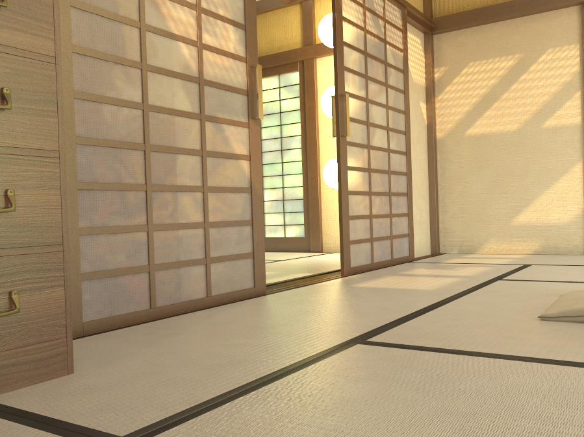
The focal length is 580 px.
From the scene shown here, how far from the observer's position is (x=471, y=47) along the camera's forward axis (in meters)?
5.65

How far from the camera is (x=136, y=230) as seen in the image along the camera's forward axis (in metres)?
2.52

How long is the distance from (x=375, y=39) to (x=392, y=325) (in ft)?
9.95

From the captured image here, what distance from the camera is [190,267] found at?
2.79m

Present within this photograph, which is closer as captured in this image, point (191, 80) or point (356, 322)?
point (356, 322)

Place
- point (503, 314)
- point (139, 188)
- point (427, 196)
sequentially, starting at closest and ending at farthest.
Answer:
point (503, 314)
point (139, 188)
point (427, 196)

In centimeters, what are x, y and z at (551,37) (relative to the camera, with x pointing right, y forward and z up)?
(237, 524, 166)

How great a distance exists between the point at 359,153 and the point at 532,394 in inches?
123

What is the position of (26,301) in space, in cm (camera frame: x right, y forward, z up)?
(-72, 157, -23)

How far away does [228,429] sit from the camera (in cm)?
120

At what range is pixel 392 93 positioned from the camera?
4.86m

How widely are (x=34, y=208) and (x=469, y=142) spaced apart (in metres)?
4.82

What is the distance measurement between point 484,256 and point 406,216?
2.81 ft

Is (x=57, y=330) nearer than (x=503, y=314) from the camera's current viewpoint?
Yes

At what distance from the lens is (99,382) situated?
62.2 inches

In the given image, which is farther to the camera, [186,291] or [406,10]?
[406,10]

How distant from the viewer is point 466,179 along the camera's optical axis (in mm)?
5708

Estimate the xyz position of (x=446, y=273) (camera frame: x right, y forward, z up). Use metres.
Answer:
(1.07, 3.97, -0.38)

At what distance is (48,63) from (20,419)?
0.96 metres

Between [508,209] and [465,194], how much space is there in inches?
17.3

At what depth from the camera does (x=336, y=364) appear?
169 cm

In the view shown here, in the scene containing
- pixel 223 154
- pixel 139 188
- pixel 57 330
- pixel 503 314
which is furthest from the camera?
pixel 223 154

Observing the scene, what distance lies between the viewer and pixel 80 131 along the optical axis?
230cm
